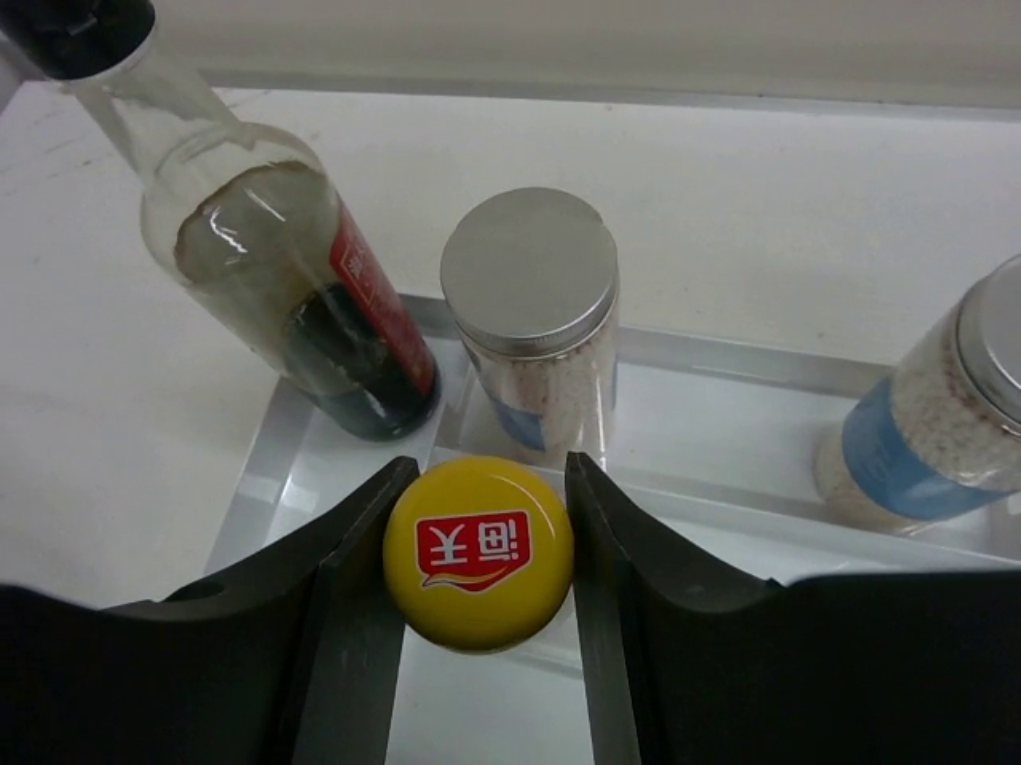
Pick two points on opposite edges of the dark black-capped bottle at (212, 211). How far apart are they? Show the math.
Real span ≈ 6.1 cm
Endpoints: (151, 252), (309, 148)
Span in pixels = √((309 - 151)² + (252 - 148)²) = 189 px
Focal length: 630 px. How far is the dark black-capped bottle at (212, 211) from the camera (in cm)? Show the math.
Distance from the camera = focal length × real span / span in pixels = 630 × 6.1 / 189 = 20.3 cm
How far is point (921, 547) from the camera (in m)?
0.270
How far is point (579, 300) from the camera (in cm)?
19.3
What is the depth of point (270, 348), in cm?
24.1
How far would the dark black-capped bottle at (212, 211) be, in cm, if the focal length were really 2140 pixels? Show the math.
Distance from the camera = focal length × real span / span in pixels = 2140 × 6.1 / 189 = 69.1 cm
